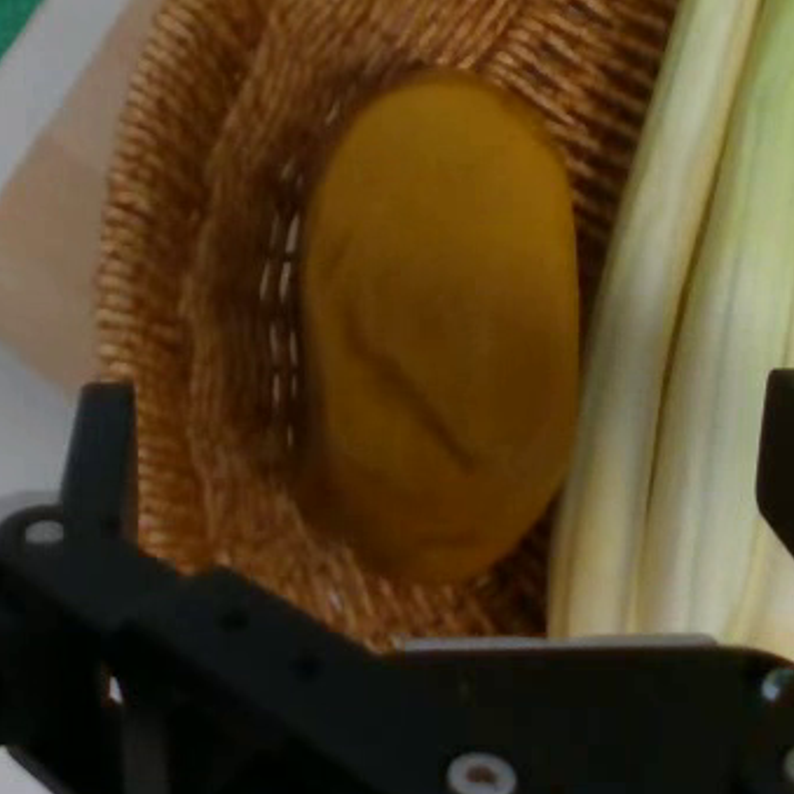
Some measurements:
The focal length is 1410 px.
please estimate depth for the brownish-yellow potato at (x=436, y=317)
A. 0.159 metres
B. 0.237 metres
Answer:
B
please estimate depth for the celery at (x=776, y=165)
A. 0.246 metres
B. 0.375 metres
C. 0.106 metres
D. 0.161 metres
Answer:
A
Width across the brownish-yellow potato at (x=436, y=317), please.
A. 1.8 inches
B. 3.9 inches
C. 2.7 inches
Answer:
A
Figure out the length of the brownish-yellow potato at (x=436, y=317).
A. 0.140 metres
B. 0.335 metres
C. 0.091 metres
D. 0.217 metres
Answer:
C
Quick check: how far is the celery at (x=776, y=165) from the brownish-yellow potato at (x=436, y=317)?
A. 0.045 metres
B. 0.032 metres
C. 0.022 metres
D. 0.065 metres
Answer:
D
